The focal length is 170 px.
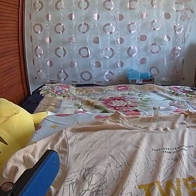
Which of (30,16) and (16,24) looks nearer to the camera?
(16,24)

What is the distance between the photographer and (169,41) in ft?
6.536

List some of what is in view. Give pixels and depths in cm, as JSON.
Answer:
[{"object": "floral blanket", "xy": [121, 101], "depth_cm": 123.5}, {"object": "beige T-shirt", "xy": [132, 167], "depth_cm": 28.9}]

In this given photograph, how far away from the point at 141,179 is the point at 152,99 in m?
1.057

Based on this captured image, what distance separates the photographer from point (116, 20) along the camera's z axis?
77.11 inches

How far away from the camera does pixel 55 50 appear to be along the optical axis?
6.979 feet

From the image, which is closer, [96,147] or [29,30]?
[96,147]

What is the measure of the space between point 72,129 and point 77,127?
0.014 meters

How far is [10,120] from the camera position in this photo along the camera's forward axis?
0.584m

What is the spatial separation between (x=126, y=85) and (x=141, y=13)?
1.048 metres

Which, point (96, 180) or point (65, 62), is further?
point (65, 62)

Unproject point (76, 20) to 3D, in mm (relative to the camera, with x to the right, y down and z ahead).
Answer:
(-300, -985, 1981)

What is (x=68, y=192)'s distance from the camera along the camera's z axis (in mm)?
230

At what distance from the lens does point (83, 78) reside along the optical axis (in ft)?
7.322

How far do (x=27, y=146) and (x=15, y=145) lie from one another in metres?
0.282

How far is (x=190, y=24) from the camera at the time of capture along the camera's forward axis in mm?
1904

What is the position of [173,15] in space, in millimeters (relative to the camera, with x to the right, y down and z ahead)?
(958, -1122, 1864)

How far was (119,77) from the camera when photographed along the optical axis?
2.207 m
